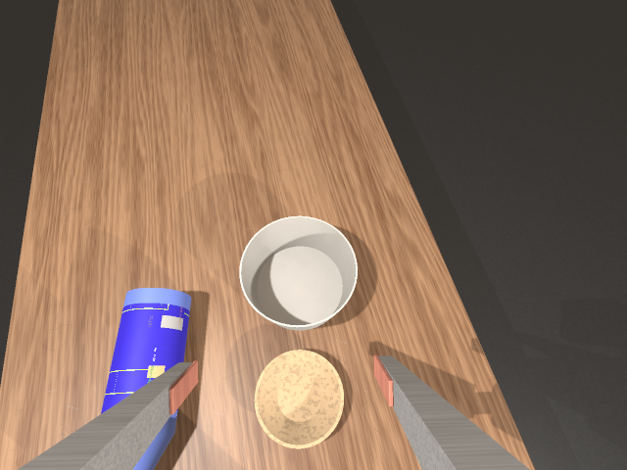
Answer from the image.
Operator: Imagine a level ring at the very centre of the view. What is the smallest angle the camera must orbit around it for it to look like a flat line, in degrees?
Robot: 64°
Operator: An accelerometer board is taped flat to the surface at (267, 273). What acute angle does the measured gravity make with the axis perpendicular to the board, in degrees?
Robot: 0°
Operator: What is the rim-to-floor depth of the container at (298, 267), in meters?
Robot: 0.058 m
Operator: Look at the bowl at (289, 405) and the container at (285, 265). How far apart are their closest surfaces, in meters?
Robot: 0.020 m
